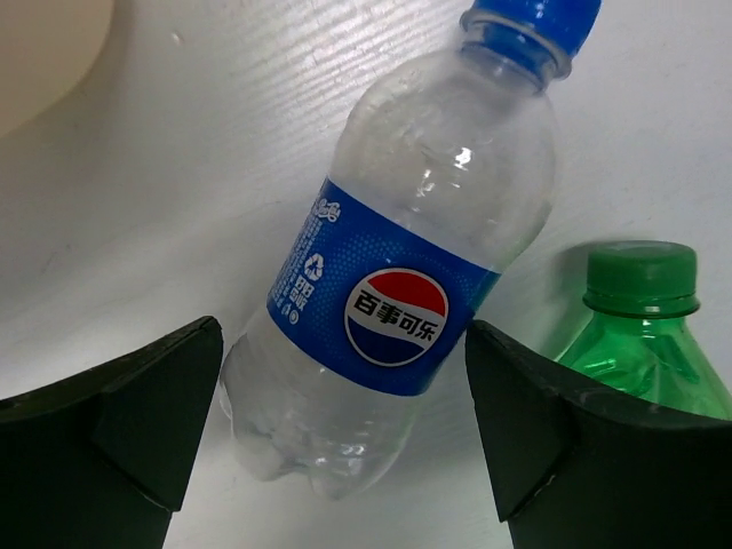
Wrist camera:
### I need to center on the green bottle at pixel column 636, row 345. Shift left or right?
Right.

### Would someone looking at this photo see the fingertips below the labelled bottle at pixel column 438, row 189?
Yes.

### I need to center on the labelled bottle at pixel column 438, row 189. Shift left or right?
Right.

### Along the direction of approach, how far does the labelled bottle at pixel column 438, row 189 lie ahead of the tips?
0.8 cm.

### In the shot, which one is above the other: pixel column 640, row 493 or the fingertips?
The fingertips.

